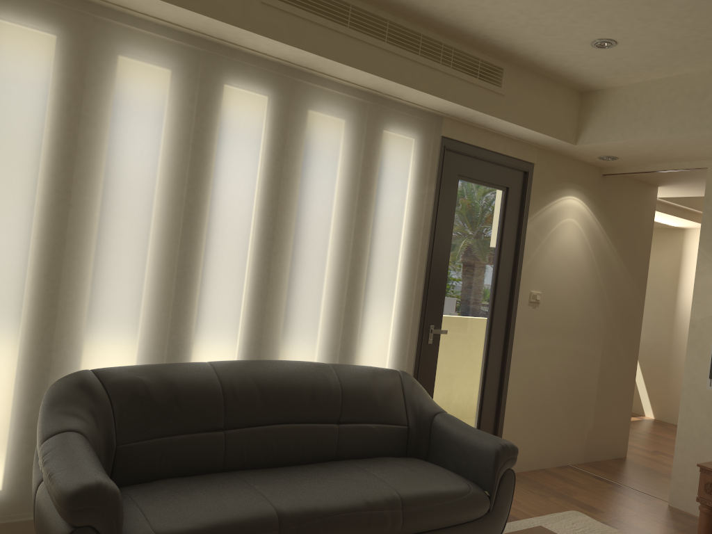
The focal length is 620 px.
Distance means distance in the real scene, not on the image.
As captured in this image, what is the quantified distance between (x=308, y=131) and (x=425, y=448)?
201 centimetres

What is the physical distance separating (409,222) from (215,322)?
148cm

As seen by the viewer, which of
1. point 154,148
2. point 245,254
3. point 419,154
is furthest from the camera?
point 419,154

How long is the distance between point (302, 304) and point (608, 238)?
3.15 metres

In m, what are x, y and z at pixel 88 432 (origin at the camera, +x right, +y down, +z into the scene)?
(-1.13, 0.70, 2.61)

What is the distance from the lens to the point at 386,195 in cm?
402

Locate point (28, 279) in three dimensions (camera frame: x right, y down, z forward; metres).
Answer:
(-1.52, 0.06, 2.86)

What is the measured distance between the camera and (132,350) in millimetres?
3148

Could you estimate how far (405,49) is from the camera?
12.9 ft

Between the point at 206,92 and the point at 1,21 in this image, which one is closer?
the point at 1,21

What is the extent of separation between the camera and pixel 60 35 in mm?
2865

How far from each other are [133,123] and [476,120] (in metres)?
2.31

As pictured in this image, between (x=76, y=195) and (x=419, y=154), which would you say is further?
(x=419, y=154)

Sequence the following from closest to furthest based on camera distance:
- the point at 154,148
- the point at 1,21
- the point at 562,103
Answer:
the point at 1,21
the point at 154,148
the point at 562,103

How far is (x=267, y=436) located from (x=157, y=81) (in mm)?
1887

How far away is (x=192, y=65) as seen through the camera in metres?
3.23

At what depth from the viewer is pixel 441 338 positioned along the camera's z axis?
4.48m

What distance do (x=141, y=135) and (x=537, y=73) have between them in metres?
2.76

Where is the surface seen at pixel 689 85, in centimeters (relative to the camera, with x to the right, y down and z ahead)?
(216, -117, 400)

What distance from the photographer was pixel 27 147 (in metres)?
2.82

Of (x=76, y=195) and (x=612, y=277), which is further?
(x=612, y=277)

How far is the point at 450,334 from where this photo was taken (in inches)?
178

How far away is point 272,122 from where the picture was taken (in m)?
3.51
